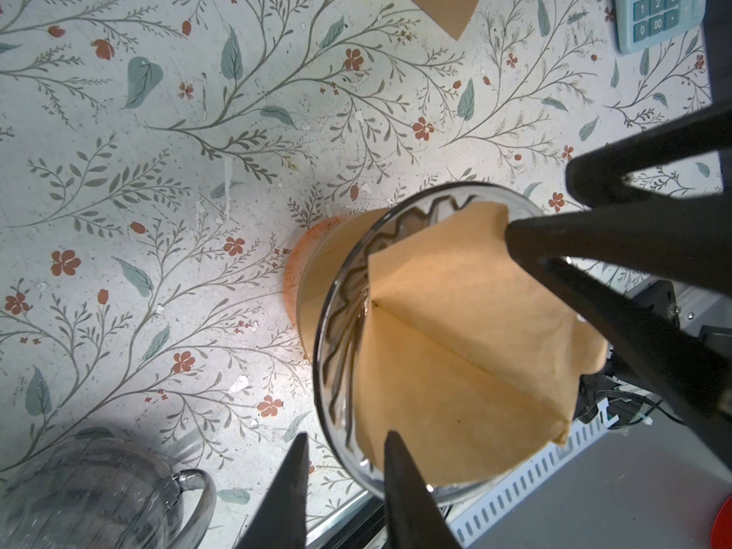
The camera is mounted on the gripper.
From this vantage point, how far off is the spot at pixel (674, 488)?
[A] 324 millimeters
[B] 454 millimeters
[B]
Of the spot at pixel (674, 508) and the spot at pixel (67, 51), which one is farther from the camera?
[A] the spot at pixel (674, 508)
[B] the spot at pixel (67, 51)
[A]
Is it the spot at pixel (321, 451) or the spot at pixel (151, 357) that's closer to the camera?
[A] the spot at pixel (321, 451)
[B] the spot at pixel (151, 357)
[B]
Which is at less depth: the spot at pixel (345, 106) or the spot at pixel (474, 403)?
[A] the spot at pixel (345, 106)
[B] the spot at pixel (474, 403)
[B]
